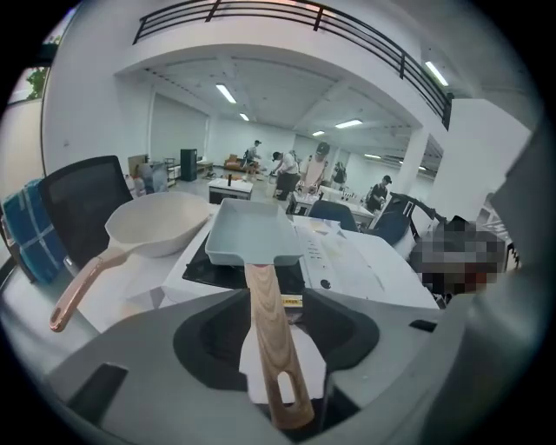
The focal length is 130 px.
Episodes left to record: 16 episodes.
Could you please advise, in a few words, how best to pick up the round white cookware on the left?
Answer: Lift it by its handle.
At what distance from the camera does the pan @ (247, 234) appear? (in m) Format: JSON
Answer: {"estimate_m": 0.29}
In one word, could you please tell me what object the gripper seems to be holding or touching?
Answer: Pan
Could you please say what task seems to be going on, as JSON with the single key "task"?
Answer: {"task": "handling cookware at a table"}
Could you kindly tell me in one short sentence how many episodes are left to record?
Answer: There are 16 episodes left to record.
